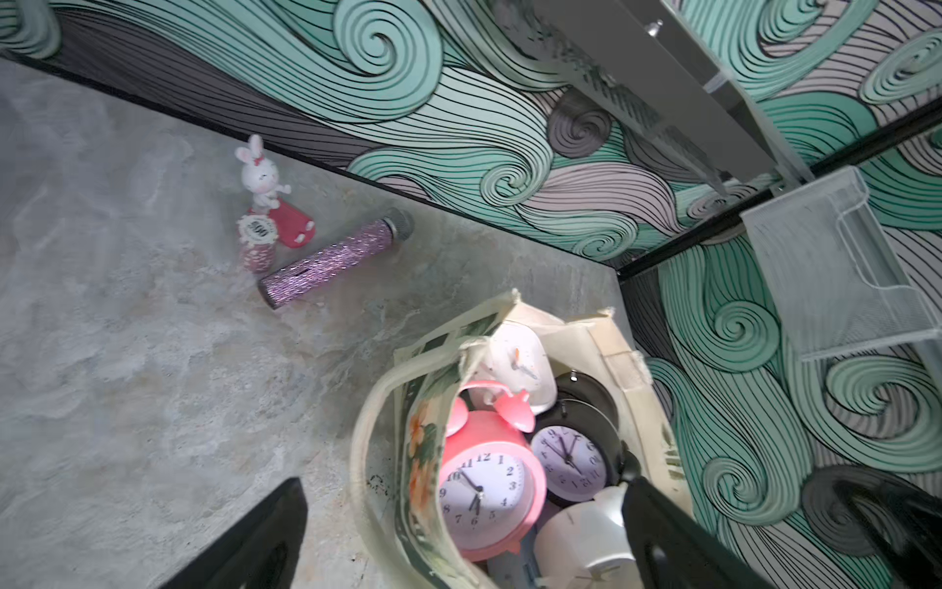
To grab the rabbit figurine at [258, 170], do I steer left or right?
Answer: left
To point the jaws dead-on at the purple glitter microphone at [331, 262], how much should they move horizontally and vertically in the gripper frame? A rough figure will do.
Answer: 17 centimetres to the left, 7 centimetres down
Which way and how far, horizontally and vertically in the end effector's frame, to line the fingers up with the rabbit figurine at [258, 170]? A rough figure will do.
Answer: 23 centimetres to the left, 4 centimetres up
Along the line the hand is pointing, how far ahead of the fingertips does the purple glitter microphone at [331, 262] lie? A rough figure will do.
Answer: 35 centimetres
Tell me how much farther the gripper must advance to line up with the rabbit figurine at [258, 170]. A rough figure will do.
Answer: 33 centimetres
